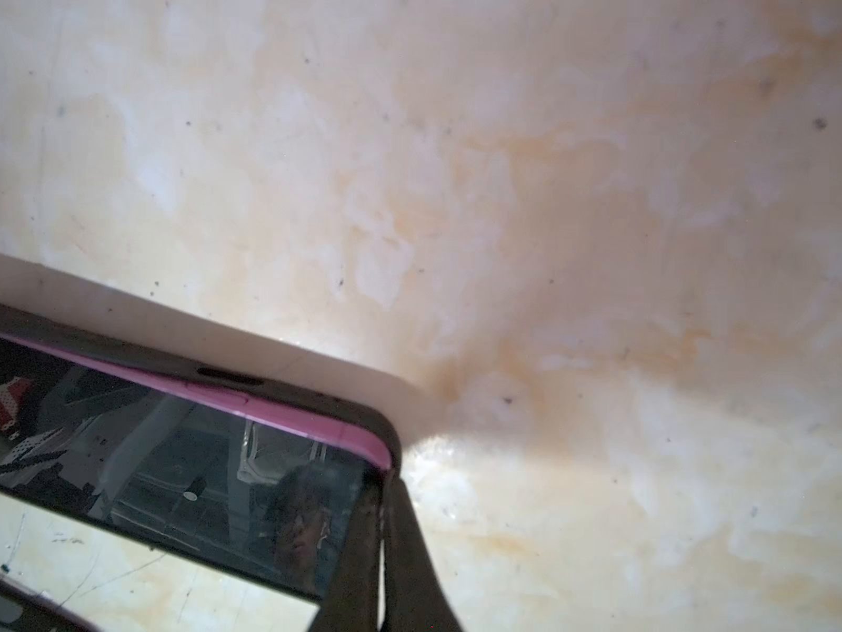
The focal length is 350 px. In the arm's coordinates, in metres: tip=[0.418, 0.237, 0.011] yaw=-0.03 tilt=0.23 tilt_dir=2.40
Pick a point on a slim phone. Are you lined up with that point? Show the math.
Slim phone: at (221, 466)
Going straight down, the gripper lands at: (385, 471)
Offset right in the picture ~ -0.049 m
Offset up in the picture ~ 0.001 m
Picture right, in the arm's axes = (cos(yaw), sin(yaw)) = (cos(-0.03), sin(-0.03)) = (1.000, -0.030)
Picture up, in the arm's axes = (-sin(yaw), cos(yaw)) = (0.030, 1.000)
Move = offset right * picture right + offset up * picture up = -0.049 * (1.000, -0.030) + 0.001 * (0.030, 1.000) = (-0.049, 0.002) m
New position = tip + move = (0.418, 0.237) + (-0.049, 0.002) = (0.369, 0.239) m
Length of the move = sqrt((-0.049)**2 + 0.002**2) = 0.049 m
Lined up (within 0.02 m)? 0.049 >= 0.02, so no
